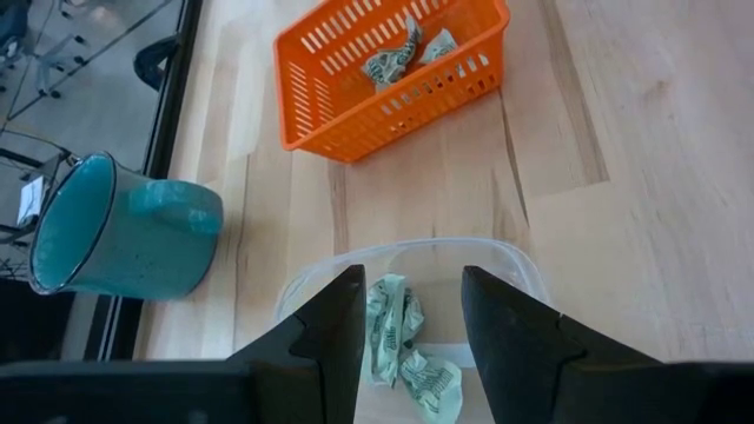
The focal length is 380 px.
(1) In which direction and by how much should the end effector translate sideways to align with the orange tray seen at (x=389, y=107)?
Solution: Left: 0.2 in.
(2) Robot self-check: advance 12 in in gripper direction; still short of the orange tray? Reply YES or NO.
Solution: NO.
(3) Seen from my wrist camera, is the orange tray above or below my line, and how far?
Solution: Up: 1.5 in.
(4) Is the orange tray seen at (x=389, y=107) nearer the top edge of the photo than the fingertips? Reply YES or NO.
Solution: YES.
